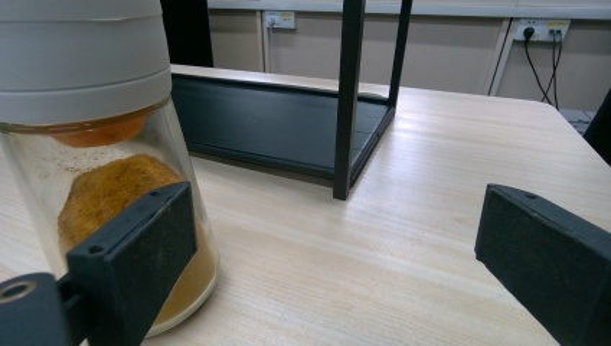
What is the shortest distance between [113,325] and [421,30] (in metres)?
1.571

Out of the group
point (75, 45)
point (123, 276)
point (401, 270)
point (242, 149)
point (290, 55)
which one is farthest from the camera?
point (290, 55)

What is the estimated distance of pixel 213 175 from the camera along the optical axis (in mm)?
266

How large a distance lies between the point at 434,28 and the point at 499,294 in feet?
4.747

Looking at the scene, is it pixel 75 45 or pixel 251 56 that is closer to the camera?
pixel 75 45

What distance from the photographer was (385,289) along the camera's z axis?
17.2 centimetres

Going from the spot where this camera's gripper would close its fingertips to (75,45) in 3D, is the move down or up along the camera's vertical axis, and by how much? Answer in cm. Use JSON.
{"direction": "up", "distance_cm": 4.5}

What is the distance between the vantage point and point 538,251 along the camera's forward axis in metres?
0.075

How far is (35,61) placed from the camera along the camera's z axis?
0.091m

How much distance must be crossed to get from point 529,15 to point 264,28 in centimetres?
118.7

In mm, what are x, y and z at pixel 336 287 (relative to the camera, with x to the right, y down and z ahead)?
(17, 63, 172)

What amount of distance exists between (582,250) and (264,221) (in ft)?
0.580

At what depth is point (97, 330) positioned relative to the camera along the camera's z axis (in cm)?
6.1

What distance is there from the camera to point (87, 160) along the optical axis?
10.6 centimetres

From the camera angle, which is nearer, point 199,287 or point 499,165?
point 199,287

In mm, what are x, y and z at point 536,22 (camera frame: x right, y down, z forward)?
(905, -590, 1218)

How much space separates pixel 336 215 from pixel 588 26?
1535 millimetres

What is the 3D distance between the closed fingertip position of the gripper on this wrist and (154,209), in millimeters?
59

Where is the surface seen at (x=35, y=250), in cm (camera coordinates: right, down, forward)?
(-16.9, 4.8, 19.5)

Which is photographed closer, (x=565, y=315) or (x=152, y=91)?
(x=565, y=315)

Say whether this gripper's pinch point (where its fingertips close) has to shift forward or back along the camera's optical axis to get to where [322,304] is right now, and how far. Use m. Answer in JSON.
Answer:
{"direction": "forward", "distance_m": 0.050}

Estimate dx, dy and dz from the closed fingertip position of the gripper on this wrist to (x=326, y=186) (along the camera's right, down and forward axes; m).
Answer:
(0.008, 0.004, 0.140)

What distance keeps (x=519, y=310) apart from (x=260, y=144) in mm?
224

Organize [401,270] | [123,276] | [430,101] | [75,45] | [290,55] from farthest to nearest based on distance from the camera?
1. [290,55]
2. [430,101]
3. [401,270]
4. [75,45]
5. [123,276]

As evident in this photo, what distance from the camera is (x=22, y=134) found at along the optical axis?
0.329ft

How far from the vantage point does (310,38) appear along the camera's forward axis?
1.592 meters

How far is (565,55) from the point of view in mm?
1248
